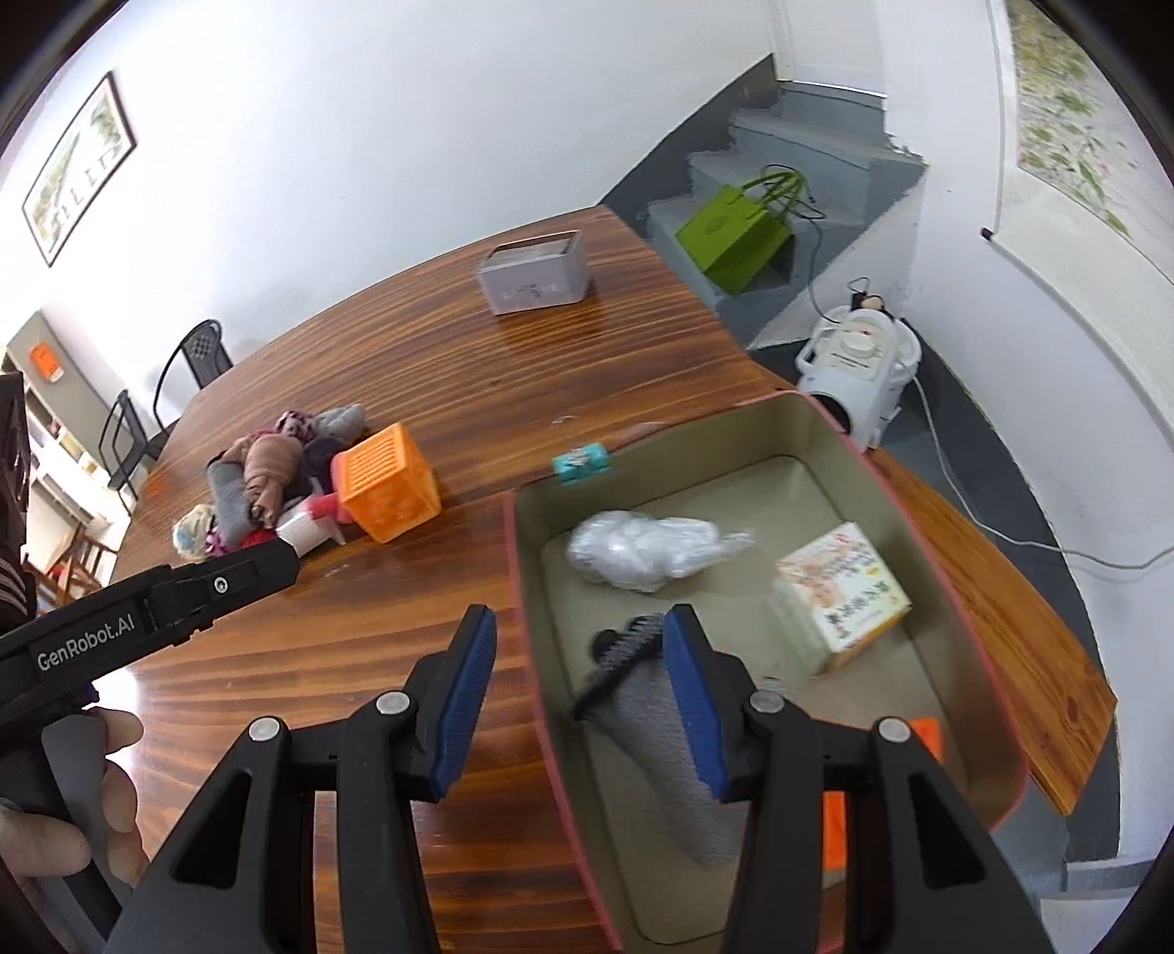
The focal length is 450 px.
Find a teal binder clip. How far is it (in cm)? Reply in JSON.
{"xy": [582, 463], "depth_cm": 22.5}
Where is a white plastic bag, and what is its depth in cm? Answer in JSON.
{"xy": [646, 547], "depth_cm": 20.9}
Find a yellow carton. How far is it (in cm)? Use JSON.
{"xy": [844, 588], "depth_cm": 16.5}
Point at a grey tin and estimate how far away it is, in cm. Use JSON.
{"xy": [536, 272], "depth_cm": 42.3}
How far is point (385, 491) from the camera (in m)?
0.279
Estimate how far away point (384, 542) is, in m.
0.309
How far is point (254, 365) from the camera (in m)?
0.668
